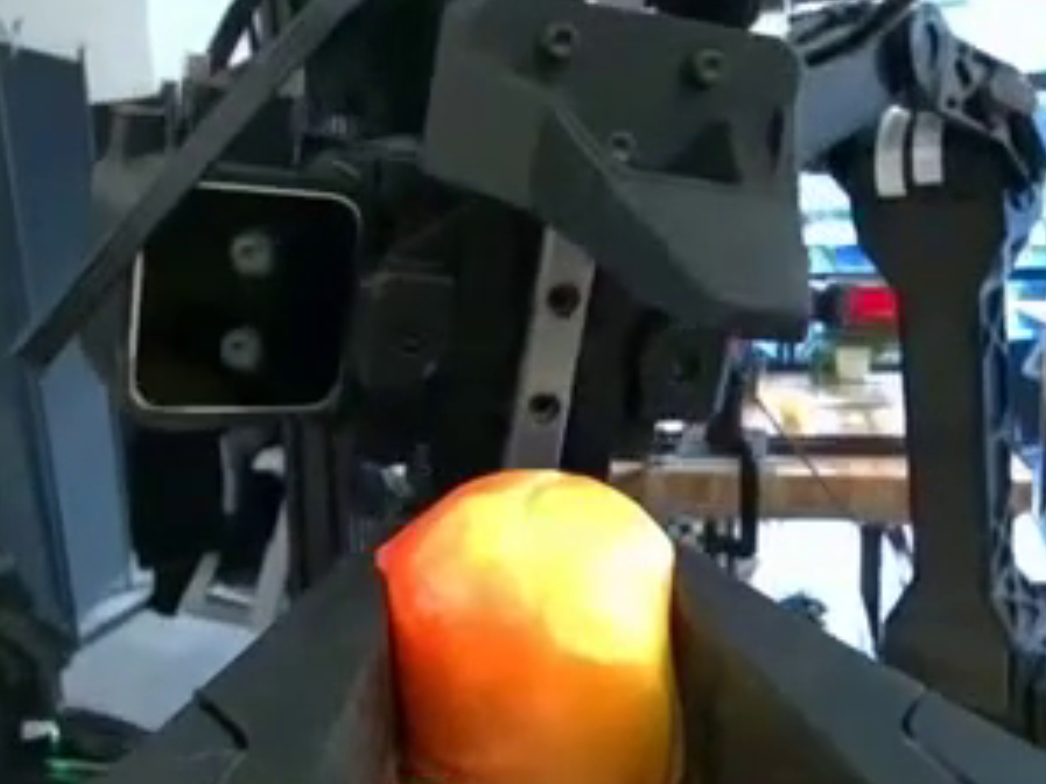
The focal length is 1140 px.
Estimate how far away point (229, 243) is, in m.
0.204
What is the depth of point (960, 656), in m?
0.564
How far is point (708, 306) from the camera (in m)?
0.130
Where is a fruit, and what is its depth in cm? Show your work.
Pixel: (526, 572)
Opposite edges: (395, 662), (668, 657)
Span in pixels = √((668 - 395)² + (662 - 657)²) = 273 px
Physical span ≈ 2.0 cm
Depth = focal length · physical span / span in pixels = 1140 · 2.0 / 273 = 8.4 cm
